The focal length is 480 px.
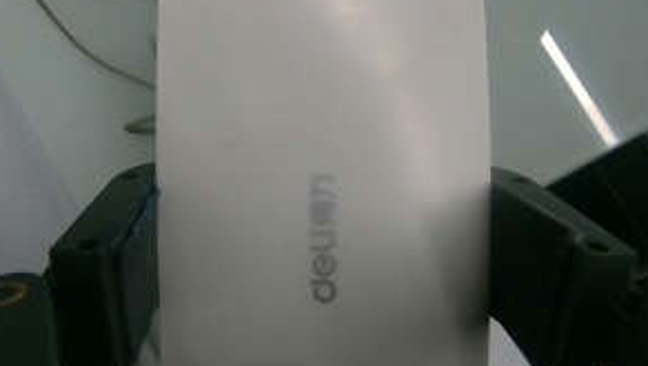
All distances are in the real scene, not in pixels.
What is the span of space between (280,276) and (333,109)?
31 mm

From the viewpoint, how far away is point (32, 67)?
138 mm

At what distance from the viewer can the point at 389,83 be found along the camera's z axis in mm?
86

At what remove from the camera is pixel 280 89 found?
0.277 ft

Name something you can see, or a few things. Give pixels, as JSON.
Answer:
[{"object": "whiteboard", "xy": [609, 29]}]

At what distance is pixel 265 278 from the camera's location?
3.38 inches

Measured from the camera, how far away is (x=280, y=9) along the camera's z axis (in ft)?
0.277

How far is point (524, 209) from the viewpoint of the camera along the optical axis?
0.084 m

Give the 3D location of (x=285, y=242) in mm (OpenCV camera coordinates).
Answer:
(-7, 11, 85)

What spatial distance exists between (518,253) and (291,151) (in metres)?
0.043

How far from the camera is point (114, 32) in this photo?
13.2 centimetres

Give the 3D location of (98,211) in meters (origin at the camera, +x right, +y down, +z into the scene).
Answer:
(-0.037, 0.005, 0.076)

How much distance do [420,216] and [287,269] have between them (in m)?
0.025

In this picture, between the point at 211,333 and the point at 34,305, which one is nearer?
the point at 34,305

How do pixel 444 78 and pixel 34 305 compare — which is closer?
pixel 34 305

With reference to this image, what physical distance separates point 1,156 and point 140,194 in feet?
0.250

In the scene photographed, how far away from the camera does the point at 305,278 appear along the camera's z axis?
0.086m

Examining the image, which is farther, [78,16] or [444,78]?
[78,16]
